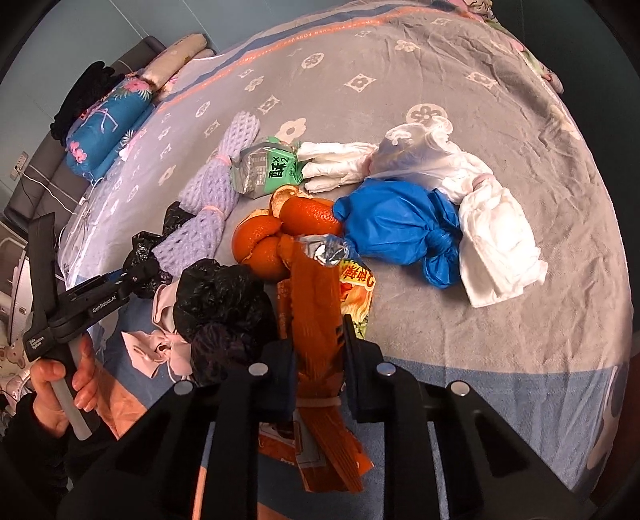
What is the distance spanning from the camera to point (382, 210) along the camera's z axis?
127 mm

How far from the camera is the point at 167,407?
56mm

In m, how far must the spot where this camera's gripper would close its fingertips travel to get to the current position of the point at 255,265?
0.064

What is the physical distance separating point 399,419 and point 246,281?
0.107 meters

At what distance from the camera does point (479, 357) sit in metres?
0.107

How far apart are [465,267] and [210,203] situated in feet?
0.725

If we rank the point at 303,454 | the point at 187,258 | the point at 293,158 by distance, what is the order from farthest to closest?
the point at 293,158, the point at 187,258, the point at 303,454

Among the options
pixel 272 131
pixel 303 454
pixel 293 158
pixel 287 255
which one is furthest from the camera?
pixel 272 131

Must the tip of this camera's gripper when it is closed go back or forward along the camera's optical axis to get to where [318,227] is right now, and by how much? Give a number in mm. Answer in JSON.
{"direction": "forward", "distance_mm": 26}

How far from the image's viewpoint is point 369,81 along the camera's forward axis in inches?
10.01

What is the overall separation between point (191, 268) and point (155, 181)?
1.279 ft

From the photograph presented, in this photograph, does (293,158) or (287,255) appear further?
(293,158)

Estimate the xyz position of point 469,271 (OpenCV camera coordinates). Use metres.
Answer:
(0.078, 0.006, 0.113)

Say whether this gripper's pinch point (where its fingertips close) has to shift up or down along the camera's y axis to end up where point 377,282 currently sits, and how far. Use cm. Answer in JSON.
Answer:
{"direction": "up", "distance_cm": 2.2}

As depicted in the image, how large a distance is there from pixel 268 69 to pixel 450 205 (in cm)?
48.1

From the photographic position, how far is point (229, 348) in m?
0.123

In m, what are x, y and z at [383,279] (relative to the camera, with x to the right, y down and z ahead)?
(0.039, 0.013, 0.152)

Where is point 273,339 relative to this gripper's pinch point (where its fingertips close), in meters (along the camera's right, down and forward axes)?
(-0.028, 0.009, 0.004)

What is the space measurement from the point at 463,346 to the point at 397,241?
0.071 metres

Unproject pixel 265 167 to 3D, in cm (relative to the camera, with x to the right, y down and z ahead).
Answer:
(-5.5, -8.9, 22.2)

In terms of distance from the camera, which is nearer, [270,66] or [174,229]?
[174,229]

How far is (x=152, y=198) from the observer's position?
1.208 ft

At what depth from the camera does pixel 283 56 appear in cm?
39.4

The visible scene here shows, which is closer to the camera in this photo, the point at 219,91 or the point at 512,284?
the point at 512,284

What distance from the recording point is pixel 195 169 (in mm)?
335

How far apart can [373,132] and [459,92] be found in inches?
4.76

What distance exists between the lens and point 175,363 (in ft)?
0.492
